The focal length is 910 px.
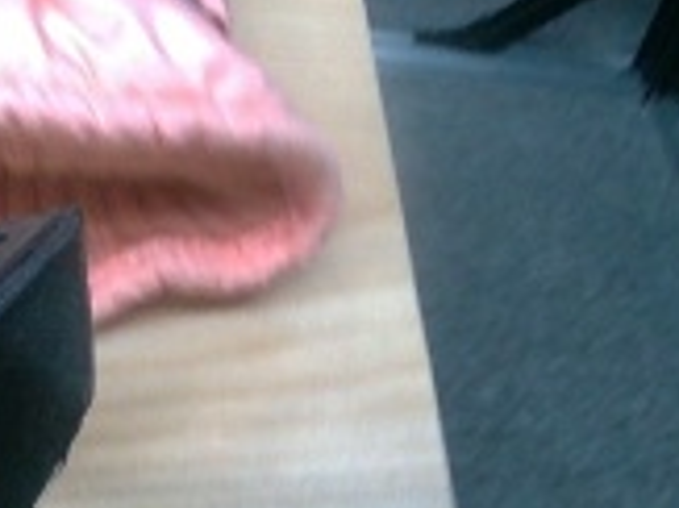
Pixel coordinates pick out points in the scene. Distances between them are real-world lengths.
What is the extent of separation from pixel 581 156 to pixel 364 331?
3.685 feet

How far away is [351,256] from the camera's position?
0.594ft

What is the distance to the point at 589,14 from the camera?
147.7cm

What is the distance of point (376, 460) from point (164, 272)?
0.154 feet

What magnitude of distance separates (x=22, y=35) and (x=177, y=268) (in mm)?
47

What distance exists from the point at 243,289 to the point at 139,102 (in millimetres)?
43

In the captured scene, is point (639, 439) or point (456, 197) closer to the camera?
point (639, 439)

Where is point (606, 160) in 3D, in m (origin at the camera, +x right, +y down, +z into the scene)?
(0.366, -0.129, 1.233)

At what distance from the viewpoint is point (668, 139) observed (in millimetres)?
1283

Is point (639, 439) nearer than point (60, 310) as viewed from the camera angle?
No

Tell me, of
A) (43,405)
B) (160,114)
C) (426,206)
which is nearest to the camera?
(43,405)

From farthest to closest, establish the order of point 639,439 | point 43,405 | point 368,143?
1. point 639,439
2. point 368,143
3. point 43,405

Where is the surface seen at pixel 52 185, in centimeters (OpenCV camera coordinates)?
(-4.4, -1.1, 13.8)

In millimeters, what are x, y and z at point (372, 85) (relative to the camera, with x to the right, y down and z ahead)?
(8, -42, 223)

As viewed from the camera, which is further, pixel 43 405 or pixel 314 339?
pixel 314 339

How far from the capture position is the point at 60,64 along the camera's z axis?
120 millimetres

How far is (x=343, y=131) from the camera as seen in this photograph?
0.21m

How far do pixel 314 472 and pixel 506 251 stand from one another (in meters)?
0.95

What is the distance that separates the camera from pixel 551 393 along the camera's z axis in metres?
0.95

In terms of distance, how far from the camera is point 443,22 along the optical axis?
1394mm

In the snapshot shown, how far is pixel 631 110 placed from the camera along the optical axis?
52.18 inches

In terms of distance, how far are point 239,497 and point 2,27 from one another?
7.8 cm

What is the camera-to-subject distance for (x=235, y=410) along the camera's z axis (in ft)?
0.50
